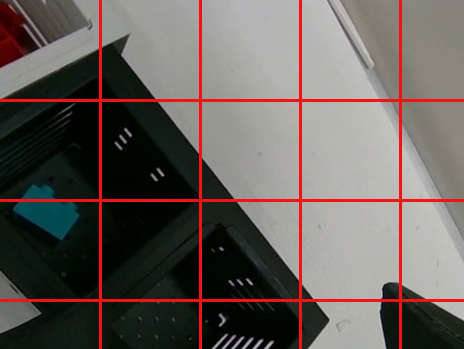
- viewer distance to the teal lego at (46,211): 11 inches
